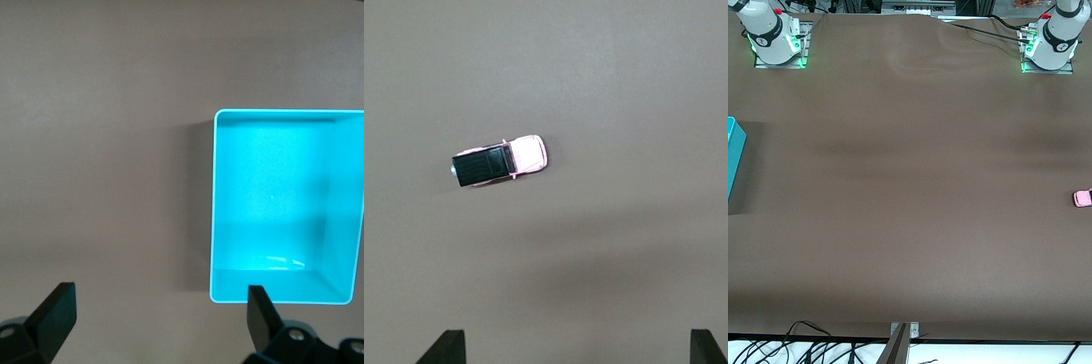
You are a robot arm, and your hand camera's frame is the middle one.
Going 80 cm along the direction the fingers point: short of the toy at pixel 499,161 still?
Nope.
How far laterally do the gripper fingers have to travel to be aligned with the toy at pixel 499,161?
Best guess: 13.5 cm to the left.
